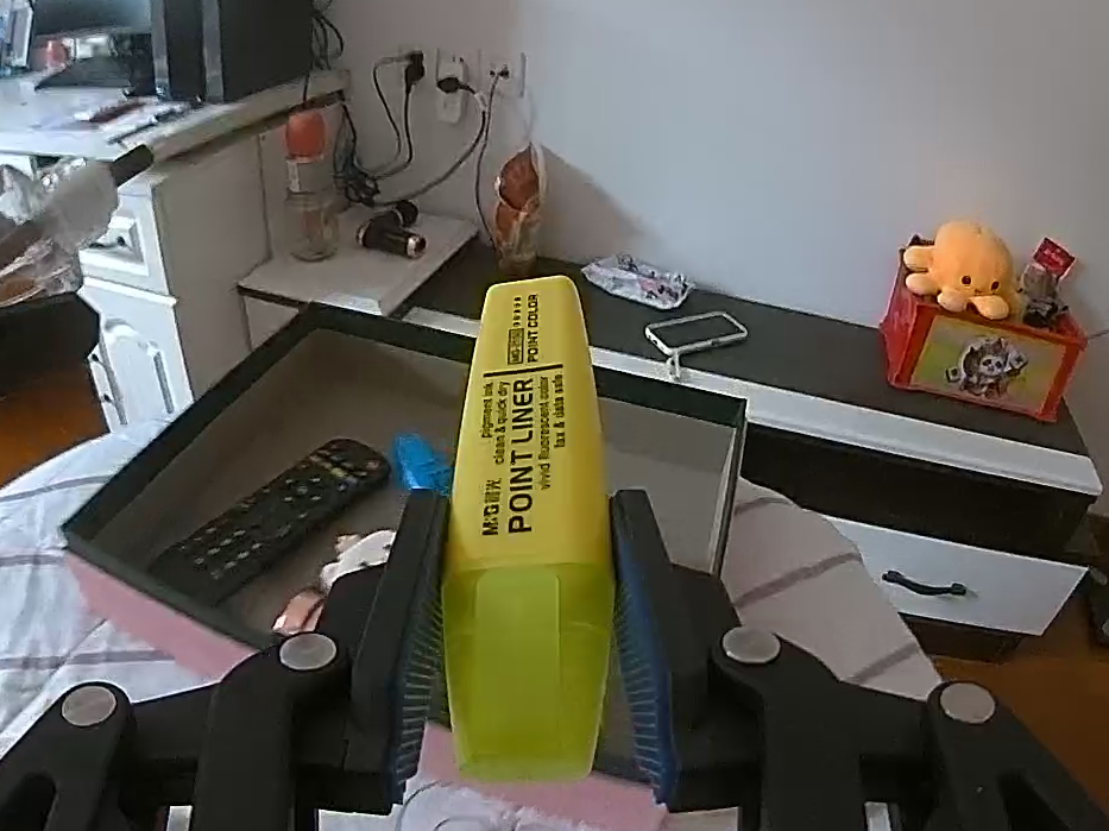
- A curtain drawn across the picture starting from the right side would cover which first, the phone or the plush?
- The plush.
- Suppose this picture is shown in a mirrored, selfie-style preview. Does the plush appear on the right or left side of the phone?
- Left.
